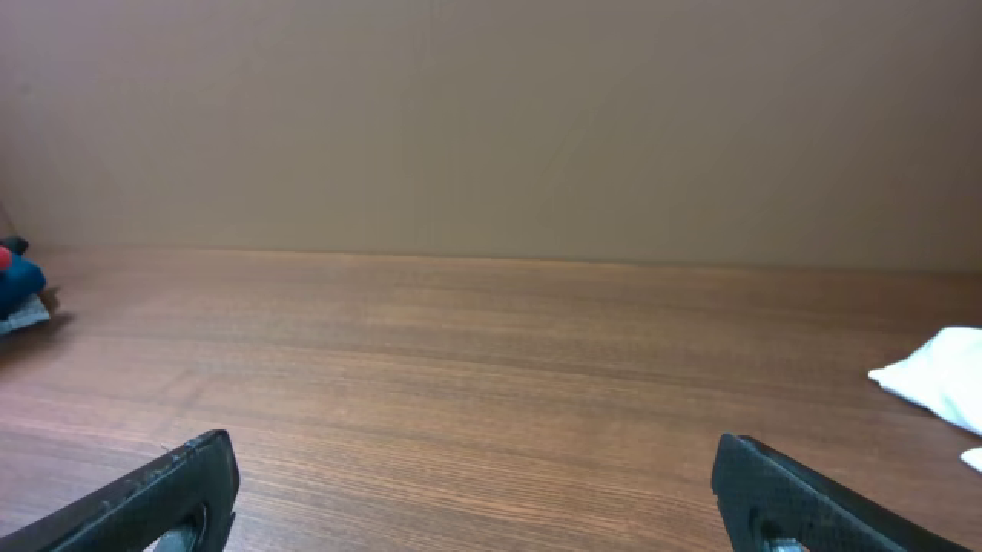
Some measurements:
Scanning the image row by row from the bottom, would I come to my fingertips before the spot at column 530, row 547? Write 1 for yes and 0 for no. 0
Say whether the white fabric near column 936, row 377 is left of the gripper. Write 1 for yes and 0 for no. 0
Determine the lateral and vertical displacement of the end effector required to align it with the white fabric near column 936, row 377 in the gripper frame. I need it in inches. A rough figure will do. 13 inches to the right, then 6 inches down
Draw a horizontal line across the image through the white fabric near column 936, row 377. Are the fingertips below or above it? below
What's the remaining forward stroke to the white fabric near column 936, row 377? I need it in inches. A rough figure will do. 9 inches
